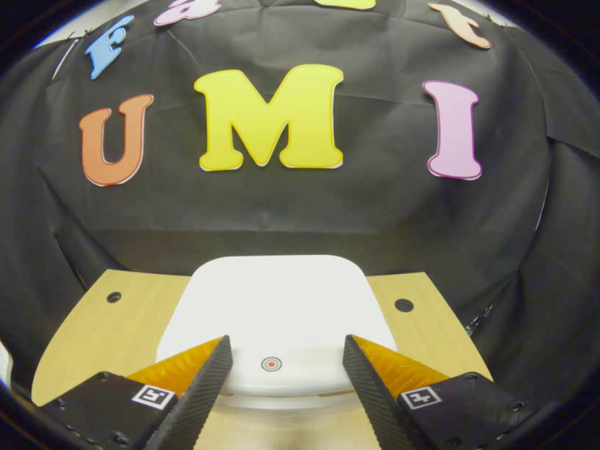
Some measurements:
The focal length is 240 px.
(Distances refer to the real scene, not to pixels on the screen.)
As the crow flies, the spot at pixel x=278, y=273 to the spot at pixel x=198, y=137 is 0.45 m.
Looking at the spot at pixel x=113, y=227 and the spot at pixel x=282, y=115, what sits nearer the lens is the spot at pixel x=282, y=115.
The spot at pixel x=223, y=196 lies at roughly 0.55 m from the camera.
The photo places the spot at pixel x=278, y=273 at a depth of 0.25 m.
The depth of the spot at pixel x=291, y=110 is 0.47 m.
The vector from the spot at pixel x=110, y=332 to the spot at pixel x=282, y=115 has a length of 0.74 m.
